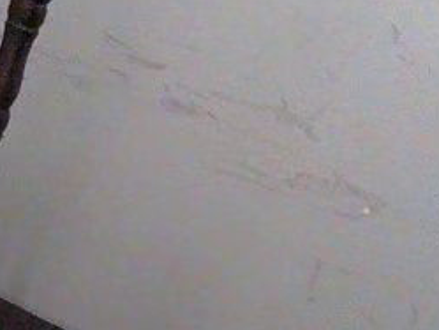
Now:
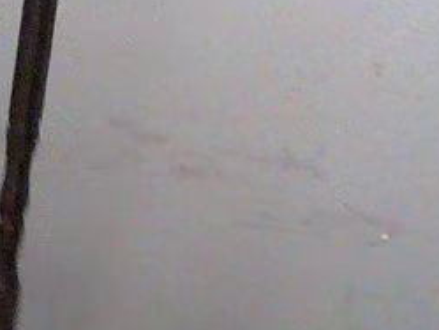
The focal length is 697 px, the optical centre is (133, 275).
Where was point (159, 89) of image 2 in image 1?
[165, 10]
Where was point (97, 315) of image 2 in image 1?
[53, 240]
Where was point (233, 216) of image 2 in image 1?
[216, 161]
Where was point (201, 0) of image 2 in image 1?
out of view
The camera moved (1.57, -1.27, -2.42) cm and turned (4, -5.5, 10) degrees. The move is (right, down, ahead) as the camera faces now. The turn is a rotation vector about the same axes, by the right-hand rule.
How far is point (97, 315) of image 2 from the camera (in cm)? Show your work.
In image 1: (53, 240)
Lens distortion: small
Corrected for the turn = (53, 240) rotated by (-4, 5.5, -10) degrees = (119, 297)
Parallax in x = 119 − 97 = 22 px
Pixels from centre = 119 − 133 = -14 px
Depth = (focal length × move right − pixels from centre × move ahead) / parallax = (697 × 1.57 − (-14) × (-2.42)) / 22 = (1094.29 − 33.88) / 22 = 1060.41 / 22 = 48.2 cm
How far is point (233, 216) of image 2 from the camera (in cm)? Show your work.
In image 1: (216, 161)
Lens distortion: small
Corrected for the turn = (216, 161) rotated by (-4, 5.5, -10) degrees = (266, 190)
Parallax in x = 266 − 233 = 33 px
Pixels from centre = 266 − 133 = 133 px
Depth = (focal length × move right − pixels from centre × move ahead) / parallax = (697 × 1.57 − 133 × (-2.42)) / 33 = (1094.29 − (-321.86)) / 33 = 1416.15 / 33 = 42.9 cm
